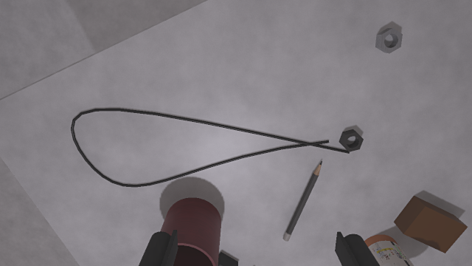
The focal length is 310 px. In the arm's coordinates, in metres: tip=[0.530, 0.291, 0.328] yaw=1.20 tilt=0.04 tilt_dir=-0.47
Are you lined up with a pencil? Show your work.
Pencil: pixel (302, 203)
Going straight down, the gripper lands at: (244, 100)
Gap right in the image: about 0.089 m
Gap up in the image: about -0.149 m
Image right, in the arm's axes = (cos(yaw), sin(yaw)) = (cos(1.20), sin(1.20)) = (0.362, 0.932)
Image up, in the arm's axes = (-sin(yaw), cos(yaw)) = (-0.932, 0.362)
Move = gap right * image right + gap up * image up = 0.089 * (0.362, 0.932) + (-0.149) * (-0.932, 0.362) = (0.171, 0.029) m
New position = tip + move = (0.530, 0.291) + (0.171, 0.029) = (0.701, 0.320) m
Distance to move = sqrt(0.171^2 + 0.029^2) = 0.173 m
Lined up (within 0.02 m)? 0.173 >= 0.02, so no
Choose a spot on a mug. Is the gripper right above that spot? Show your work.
Mug: pixel (195, 231)
Going straight down, the gripper lands at: (244, 100)
Gap right in the image: about -0.059 m
Gap up in the image: about -0.149 m
Image right, in the arm's axes = (cos(yaw), sin(yaw)) = (cos(1.20), sin(1.20)) = (0.362, 0.932)
Image up, in the arm's axes = (-sin(yaw), cos(yaw)) = (-0.932, 0.362)
Move = gap right * image right + gap up * image up = -0.059 * (0.362, 0.932) + (-0.149) * (-0.932, 0.362) = (0.118, -0.109) m
New position = tip + move = (0.530, 0.291) + (0.118, -0.109) = (0.648, 0.182) m
Distance to move = sqrt(0.118^2 + (-0.109)^2) = 0.161 m
Lined up (within 0.02 m)? 0.161 >= 0.02, so no
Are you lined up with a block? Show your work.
Block: pixel (429, 224)
Going straight down, the gripper lands at: (244, 100)
Gap right in the image: about 0.266 m
Gap up in the image: about -0.167 m
Image right, in the arm's axes = (cos(yaw), sin(yaw)) = (cos(1.20), sin(1.20)) = (0.362, 0.932)
Image up, in the arm's axes = (-sin(yaw), cos(yaw)) = (-0.932, 0.362)
Move = gap right * image right + gap up * image up = 0.266 * (0.362, 0.932) + (-0.167) * (-0.932, 0.362) = (0.252, 0.187) m
New position = tip + move = (0.530, 0.291) + (0.252, 0.187) = (0.782, 0.478) m
Distance to move = sqrt(0.252^2 + 0.187^2) = 0.314 m
Lined up (within 0.02 m)? 0.314 >= 0.02, so no
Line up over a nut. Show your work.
Nut: pixel (353, 145)
Going straight down, the gripper lands at: (244, 100)
Gap right in the image: about 0.151 m
Gap up in the image: about -0.058 m
Image right, in the arm's axes = (cos(yaw), sin(yaw)) = (cos(1.20), sin(1.20)) = (0.362, 0.932)
Image up, in the arm's axes = (-sin(yaw), cos(yaw)) = (-0.932, 0.362)
Move = gap right * image right + gap up * image up = 0.151 * (0.362, 0.932) + (-0.058) * (-0.932, 0.362) = (0.109, 0.120) m
New position = tip + move = (0.530, 0.291) + (0.109, 0.120) = (0.639, 0.411) m
Distance to move = sqrt(0.109^2 + 0.120^2) = 0.162 m
Already lined up (within 0.02 m)? 0.162 >= 0.02, so no
